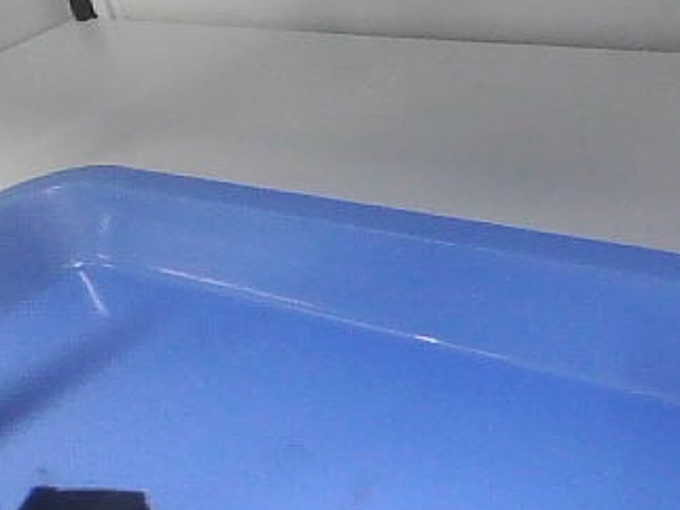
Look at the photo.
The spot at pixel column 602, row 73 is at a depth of 447 mm.
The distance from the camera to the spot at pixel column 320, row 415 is 281 mm.
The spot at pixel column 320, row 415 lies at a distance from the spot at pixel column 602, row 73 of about 238 mm.
